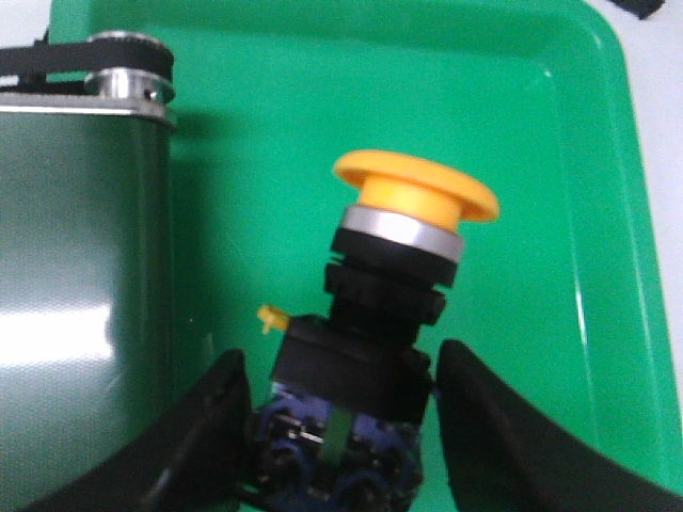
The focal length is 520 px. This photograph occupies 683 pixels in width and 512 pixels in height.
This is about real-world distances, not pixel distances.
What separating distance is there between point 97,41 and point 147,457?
5.56 inches

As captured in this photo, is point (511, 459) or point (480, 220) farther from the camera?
point (480, 220)

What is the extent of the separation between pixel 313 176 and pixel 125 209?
10.4 centimetres

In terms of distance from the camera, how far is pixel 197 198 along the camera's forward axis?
0.230 m

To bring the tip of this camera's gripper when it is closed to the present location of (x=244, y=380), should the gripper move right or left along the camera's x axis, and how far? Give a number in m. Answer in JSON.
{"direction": "left", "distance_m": 0.022}

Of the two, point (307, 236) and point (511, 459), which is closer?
point (511, 459)

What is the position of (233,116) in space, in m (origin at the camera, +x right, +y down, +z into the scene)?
(-0.048, -0.058, 0.241)

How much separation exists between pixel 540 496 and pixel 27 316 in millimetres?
140

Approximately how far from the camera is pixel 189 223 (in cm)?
22.7

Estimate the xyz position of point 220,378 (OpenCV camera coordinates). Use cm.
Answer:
(-2.2, 2.5, 9.9)

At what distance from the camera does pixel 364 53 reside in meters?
0.264

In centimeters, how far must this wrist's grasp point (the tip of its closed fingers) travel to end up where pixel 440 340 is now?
14.2

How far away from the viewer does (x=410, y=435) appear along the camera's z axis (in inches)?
3.90

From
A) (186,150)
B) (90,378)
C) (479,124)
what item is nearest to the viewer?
(90,378)

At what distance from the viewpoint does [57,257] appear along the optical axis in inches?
5.99

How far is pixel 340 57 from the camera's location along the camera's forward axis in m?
0.260

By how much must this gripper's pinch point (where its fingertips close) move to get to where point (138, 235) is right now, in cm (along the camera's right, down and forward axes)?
(-6.3, -3.4, 4.3)

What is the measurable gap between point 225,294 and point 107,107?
0.093 m

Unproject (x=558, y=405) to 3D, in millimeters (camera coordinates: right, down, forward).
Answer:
(107, 79, 258)

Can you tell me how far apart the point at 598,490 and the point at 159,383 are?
126 millimetres

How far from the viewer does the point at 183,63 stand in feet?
0.782

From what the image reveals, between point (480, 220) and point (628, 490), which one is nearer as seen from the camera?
point (628, 490)

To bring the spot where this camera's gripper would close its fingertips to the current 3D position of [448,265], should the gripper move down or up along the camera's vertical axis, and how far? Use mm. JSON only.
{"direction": "up", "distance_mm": 27}

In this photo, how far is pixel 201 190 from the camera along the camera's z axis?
0.758ft

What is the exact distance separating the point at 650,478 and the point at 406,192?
0.206 m

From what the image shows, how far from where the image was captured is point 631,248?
0.248 m

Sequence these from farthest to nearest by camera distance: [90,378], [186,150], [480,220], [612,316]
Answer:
[612,316] → [186,150] → [90,378] → [480,220]
